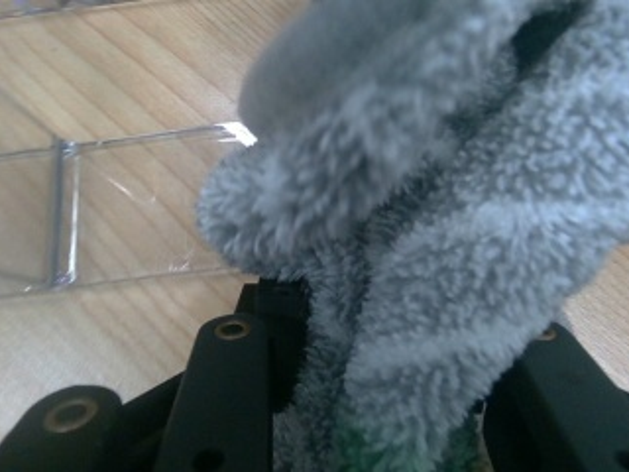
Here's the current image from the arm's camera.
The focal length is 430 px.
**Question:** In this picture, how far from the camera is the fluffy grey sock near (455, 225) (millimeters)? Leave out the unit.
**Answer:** 66

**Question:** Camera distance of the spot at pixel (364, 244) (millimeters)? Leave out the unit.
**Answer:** 76

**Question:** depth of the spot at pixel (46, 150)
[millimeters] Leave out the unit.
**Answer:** 138

